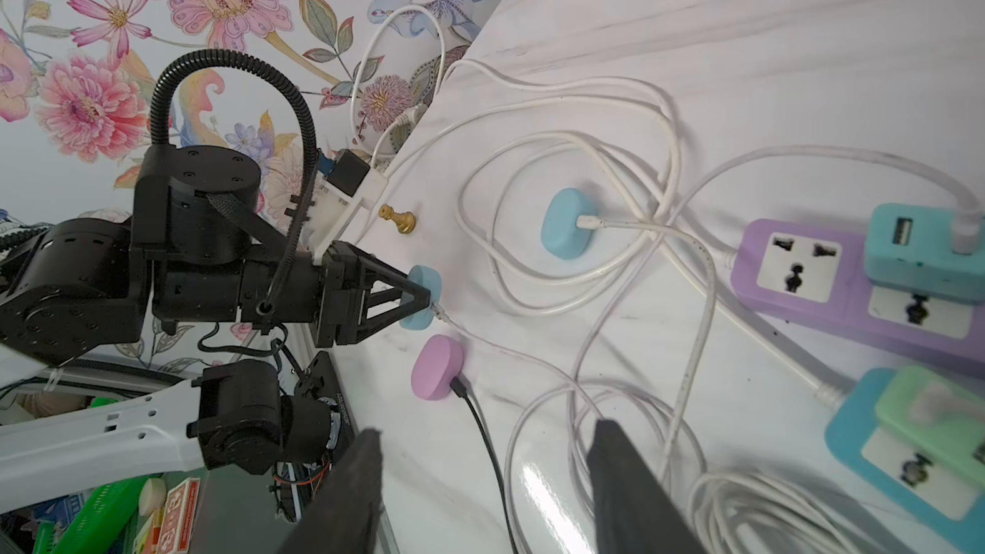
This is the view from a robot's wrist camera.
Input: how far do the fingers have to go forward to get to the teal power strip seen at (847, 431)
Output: about 7.9 cm
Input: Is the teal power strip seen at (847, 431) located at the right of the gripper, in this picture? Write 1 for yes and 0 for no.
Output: 1
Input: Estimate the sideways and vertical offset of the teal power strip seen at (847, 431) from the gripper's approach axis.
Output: 18.2 cm to the right and 9.0 cm down
